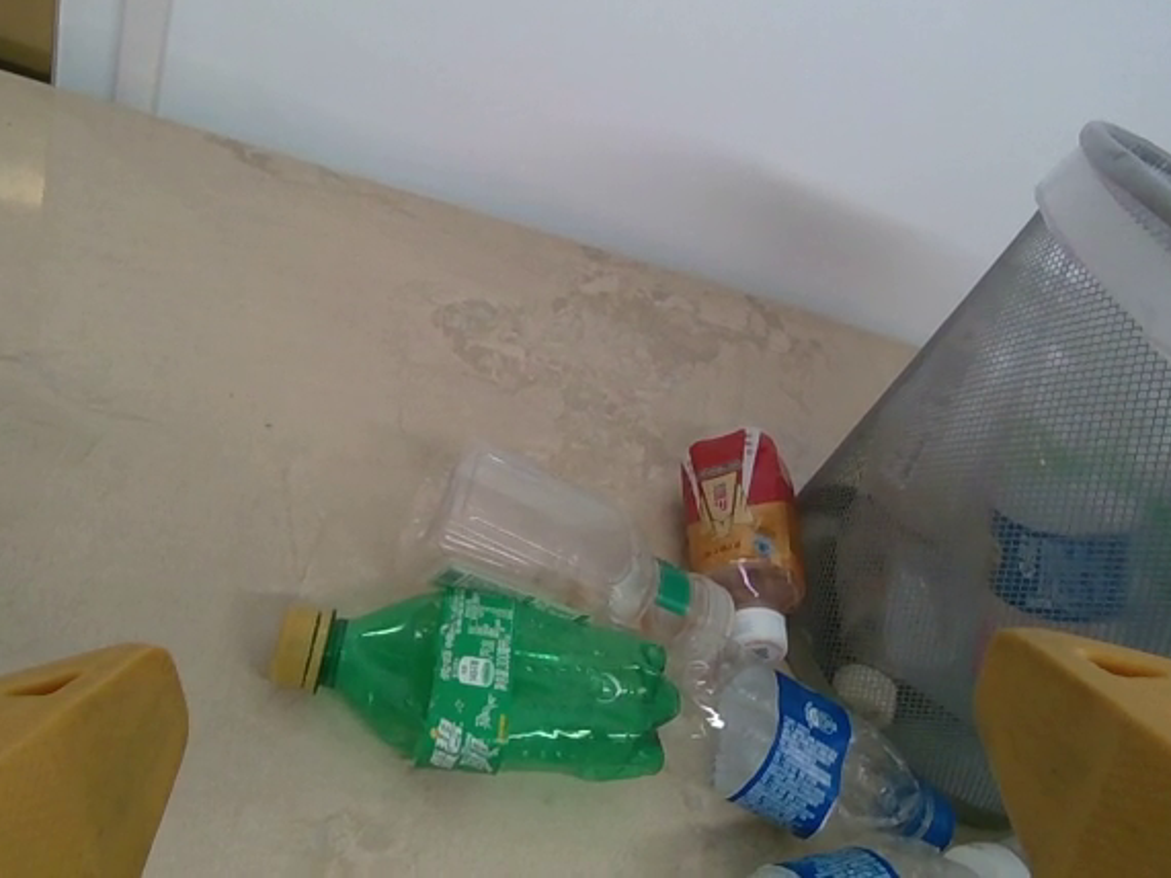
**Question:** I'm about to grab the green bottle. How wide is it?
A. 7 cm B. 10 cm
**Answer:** A. 7 cm

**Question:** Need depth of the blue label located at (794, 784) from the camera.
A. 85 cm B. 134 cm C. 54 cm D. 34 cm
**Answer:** D. 34 cm

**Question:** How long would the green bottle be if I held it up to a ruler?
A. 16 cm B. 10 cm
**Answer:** A. 16 cm

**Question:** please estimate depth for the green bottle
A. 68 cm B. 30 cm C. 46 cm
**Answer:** B. 30 cm

